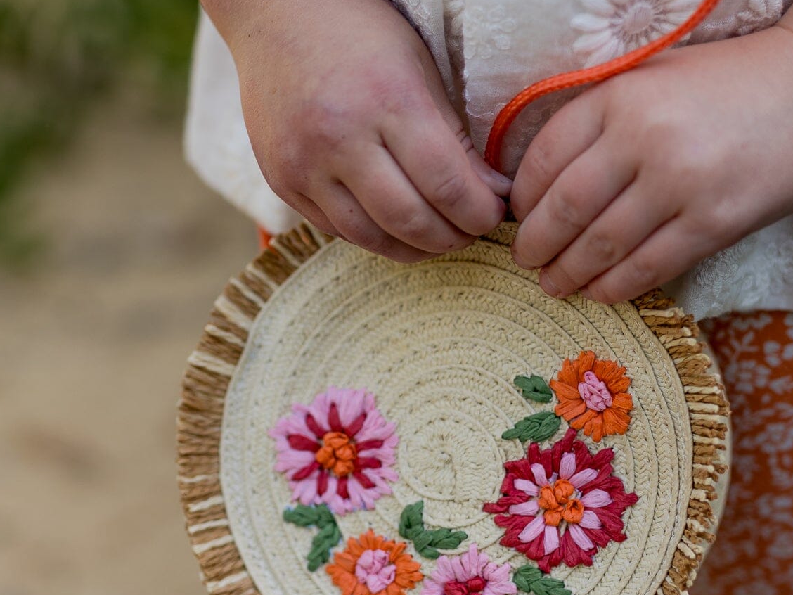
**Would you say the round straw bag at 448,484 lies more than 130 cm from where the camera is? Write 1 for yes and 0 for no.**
0

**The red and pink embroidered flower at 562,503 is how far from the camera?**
58.7 cm

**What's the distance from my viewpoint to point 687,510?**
56.1 cm

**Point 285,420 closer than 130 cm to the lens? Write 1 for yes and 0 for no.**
1

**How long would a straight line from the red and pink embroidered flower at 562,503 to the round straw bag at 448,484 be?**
3.9 cm

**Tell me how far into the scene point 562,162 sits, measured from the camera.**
54.0 cm

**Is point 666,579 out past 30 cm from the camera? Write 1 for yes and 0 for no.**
1

